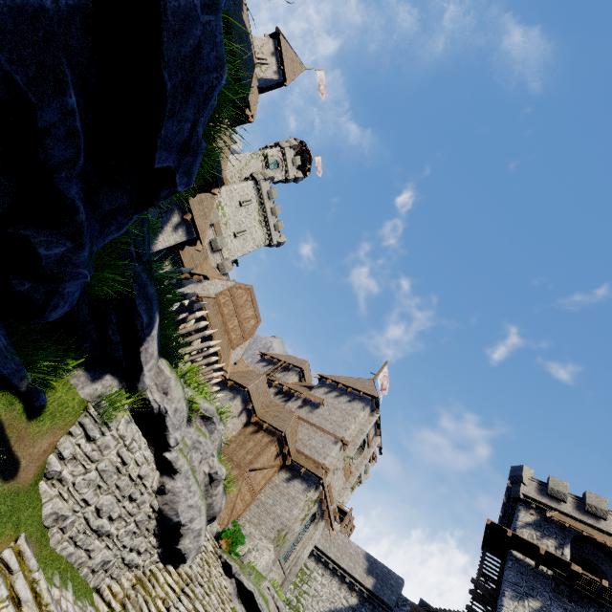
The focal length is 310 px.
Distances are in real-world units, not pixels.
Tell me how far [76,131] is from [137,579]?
1296 cm

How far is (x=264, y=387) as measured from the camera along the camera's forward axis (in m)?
26.9

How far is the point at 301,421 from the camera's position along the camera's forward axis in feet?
90.9

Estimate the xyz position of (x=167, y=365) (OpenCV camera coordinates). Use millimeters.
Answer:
(-4085, 1767, 9047)

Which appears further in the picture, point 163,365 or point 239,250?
point 239,250

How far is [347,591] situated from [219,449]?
94.0 ft

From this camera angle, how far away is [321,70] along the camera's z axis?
1351 inches

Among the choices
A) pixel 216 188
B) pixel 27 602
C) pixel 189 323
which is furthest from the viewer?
pixel 216 188

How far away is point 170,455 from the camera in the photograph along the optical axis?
9594 millimetres

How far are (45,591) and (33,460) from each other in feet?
7.74

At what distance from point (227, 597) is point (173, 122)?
21508 millimetres

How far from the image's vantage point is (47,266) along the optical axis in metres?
3.35

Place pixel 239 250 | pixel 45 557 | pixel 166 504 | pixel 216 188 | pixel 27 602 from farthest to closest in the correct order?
pixel 239 250 > pixel 216 188 > pixel 166 504 > pixel 45 557 > pixel 27 602

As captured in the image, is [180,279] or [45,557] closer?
[45,557]

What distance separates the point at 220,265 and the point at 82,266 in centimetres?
3399

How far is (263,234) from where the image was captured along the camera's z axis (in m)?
48.8

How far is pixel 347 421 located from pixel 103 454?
22.1m

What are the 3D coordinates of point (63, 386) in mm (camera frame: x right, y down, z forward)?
(-5403, 1801, 6820)

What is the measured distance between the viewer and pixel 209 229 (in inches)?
1379

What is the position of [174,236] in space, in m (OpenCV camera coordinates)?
(-7.32, -3.86, 17.05)

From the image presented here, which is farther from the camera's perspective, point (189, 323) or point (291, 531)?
point (291, 531)

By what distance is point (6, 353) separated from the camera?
16.9 feet

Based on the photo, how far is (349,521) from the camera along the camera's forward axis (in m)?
58.0
